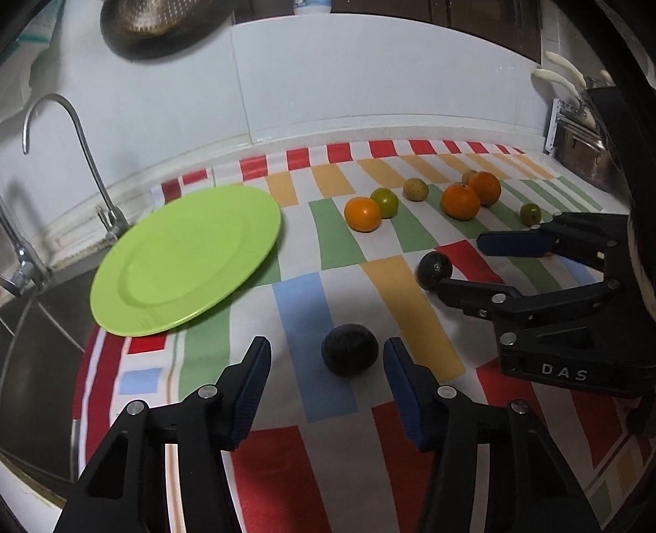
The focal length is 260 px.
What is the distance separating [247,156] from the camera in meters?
0.362

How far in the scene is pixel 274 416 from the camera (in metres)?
0.123

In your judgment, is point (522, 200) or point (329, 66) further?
point (329, 66)

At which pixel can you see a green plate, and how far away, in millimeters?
[186, 255], 230 millimeters

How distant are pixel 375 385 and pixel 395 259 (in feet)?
0.347

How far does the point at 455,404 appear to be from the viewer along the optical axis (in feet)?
0.219

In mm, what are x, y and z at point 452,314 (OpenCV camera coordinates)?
(85, 32, 161)

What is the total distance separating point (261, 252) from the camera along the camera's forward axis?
19.8 centimetres

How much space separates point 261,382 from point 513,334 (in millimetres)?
105

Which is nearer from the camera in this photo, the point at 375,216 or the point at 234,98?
the point at 375,216

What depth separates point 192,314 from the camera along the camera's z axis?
157mm

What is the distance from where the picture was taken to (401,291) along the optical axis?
18.1 cm

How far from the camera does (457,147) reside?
0.405 m

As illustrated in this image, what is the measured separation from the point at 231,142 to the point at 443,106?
1.252 ft

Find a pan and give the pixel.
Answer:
[156, 26]

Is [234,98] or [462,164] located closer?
[234,98]

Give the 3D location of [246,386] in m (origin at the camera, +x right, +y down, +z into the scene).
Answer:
(-0.029, 0.043, 0.083)

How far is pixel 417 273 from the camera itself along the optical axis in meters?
0.179

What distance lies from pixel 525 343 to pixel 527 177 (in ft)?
1.382
